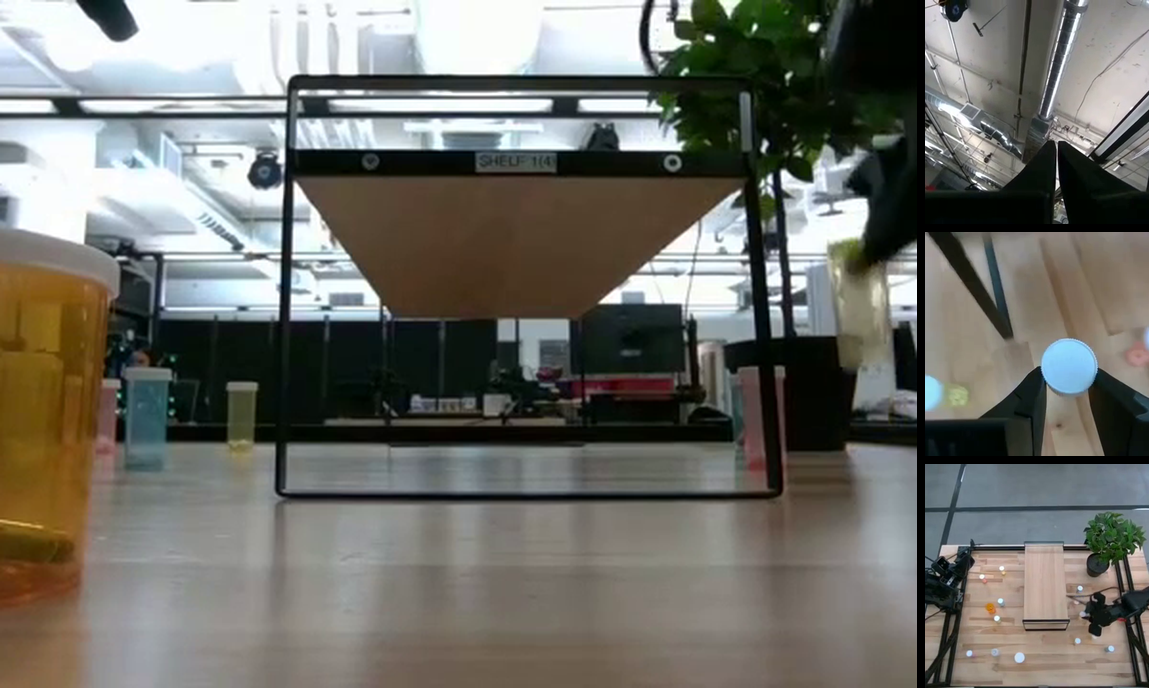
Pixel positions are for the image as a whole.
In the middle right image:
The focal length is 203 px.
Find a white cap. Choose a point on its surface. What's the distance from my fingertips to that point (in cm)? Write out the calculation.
Where the fingertips would meet: at (1072, 377), depth ≈ 10.9 cm
White cap: at (1069, 365), depth ≈ 9.8 cm
Forward = object depth − fingertip depth = 9.8 − 10.9 = -1.1 cm
Right of the fingertips ≈ -0.3 cm
Down from the fingertips ≈ -0.7 cm
Straight-line distance = √(forward² + right² + down²) = √((-1.1)² + (-0.3)² + (-0.7)²) = 1.3 cm
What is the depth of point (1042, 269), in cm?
24.8
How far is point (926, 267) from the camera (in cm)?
26.0
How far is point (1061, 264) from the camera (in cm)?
24.9
